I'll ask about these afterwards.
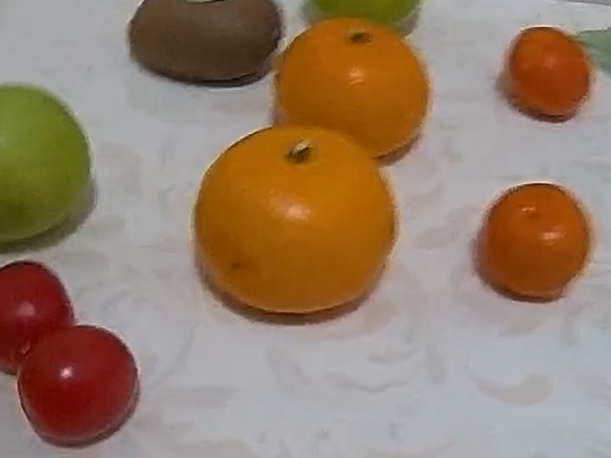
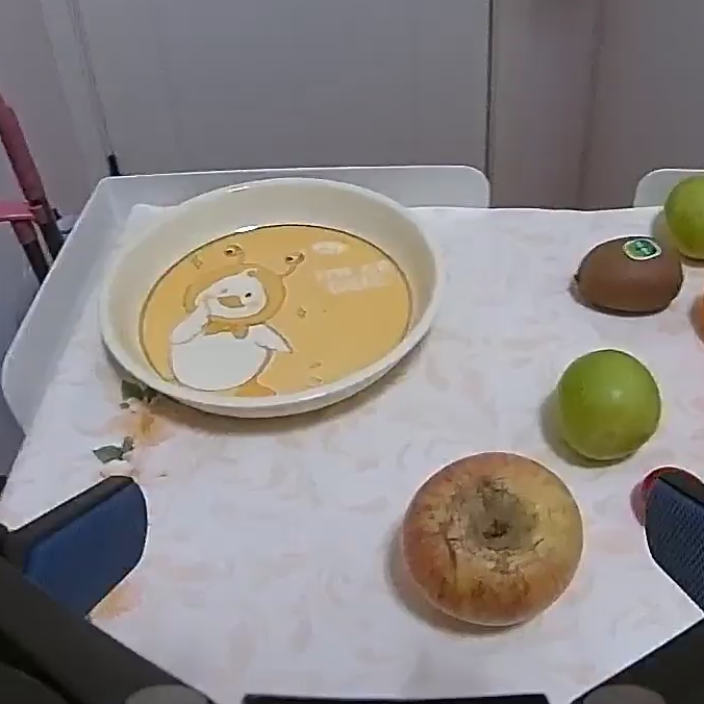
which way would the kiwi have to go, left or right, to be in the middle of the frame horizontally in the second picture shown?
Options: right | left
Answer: left
